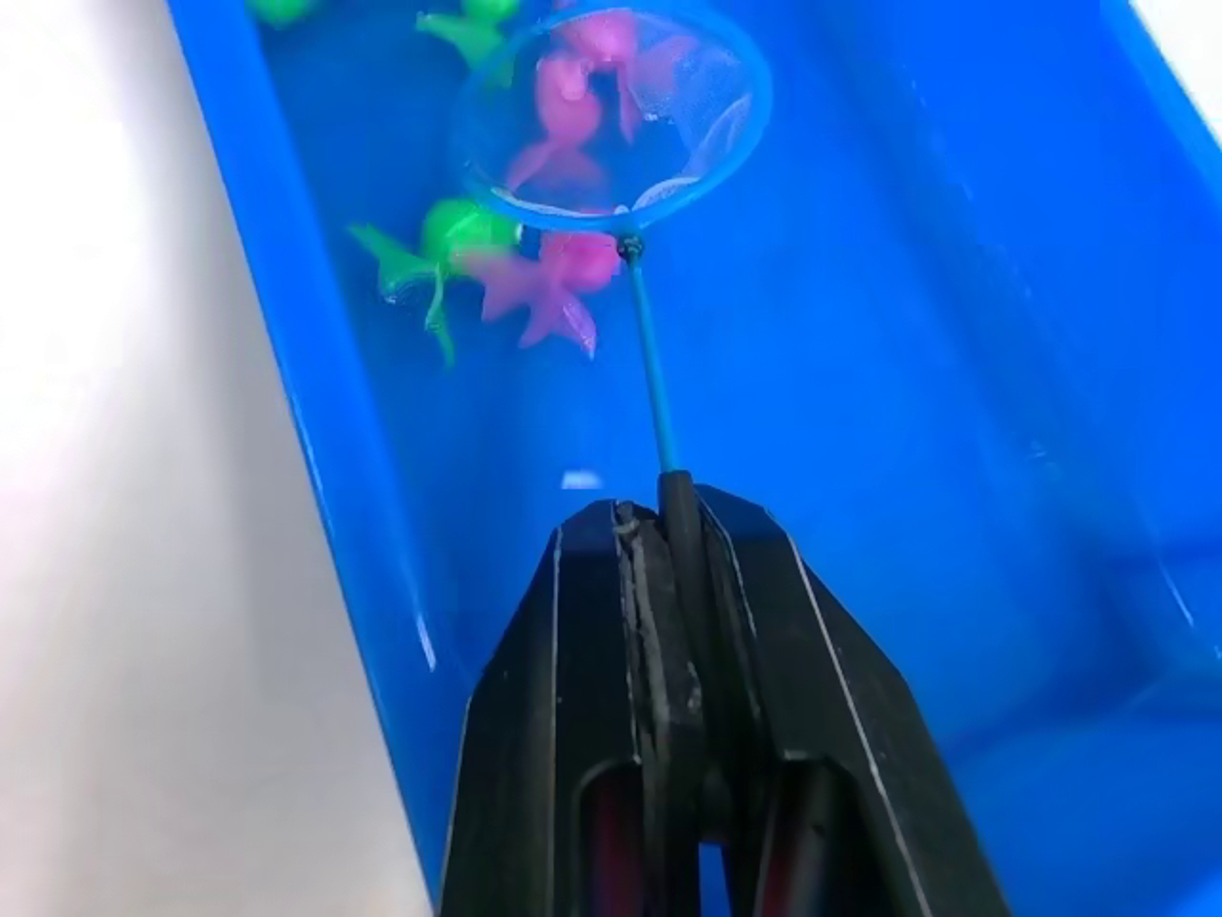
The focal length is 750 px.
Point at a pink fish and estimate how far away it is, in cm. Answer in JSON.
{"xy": [579, 262], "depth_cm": 17.2}
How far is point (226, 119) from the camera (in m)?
0.120
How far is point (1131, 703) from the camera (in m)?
0.160
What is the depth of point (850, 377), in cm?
18.4
